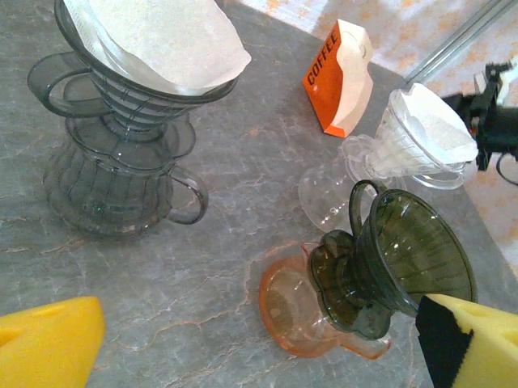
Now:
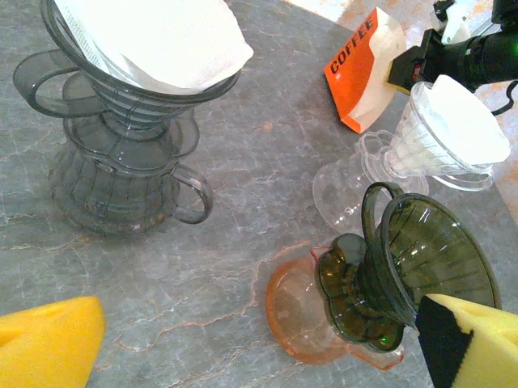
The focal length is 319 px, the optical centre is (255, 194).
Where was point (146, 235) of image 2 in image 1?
[140, 237]
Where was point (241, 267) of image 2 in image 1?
[234, 266]
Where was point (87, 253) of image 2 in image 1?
[83, 255]
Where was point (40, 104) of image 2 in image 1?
[52, 104]
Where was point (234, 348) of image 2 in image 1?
[230, 345]
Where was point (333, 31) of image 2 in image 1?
[310, 43]
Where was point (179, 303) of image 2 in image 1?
[175, 302]
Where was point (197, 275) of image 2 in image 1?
[191, 275]
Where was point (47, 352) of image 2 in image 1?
on the gripper
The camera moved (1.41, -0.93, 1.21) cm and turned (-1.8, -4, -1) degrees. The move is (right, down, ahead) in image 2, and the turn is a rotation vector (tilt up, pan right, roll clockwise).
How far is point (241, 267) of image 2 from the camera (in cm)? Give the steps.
Same point in image 1: (234, 266)
Lens distortion: small
Corrected for the turn = (234, 266) rotated by (1.8, 4, 1) degrees = (255, 255)
Disparity in x = 255 - 241 = 14 px
Pixels from centre = 255 - 255 = 0 px
Depth = (focal length * move right - pixels from centre * move ahead) / disparity = (319 * 1.41 - 0 * 1.21) / 14 = (449.79 - 0) / 14 = 449.79 / 14 = 32.1 cm
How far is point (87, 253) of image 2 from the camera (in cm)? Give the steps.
Same point in image 1: (83, 255)
Lens distortion: small
Corrected for the turn = (83, 255) rotated by (1.8, 4, 1) degrees = (111, 240)
Disparity in x = 111 - 87 = 24 px
Pixels from centre = 111 - 255 = -144 px
Depth = (focal length * move right - pixels from centre * move ahead) / disparity = (319 * 1.41 - (-144) * 1.21) / 24 = (449.79 - (-174.24)) / 24 = 624.03 / 24 = 26.0 cm
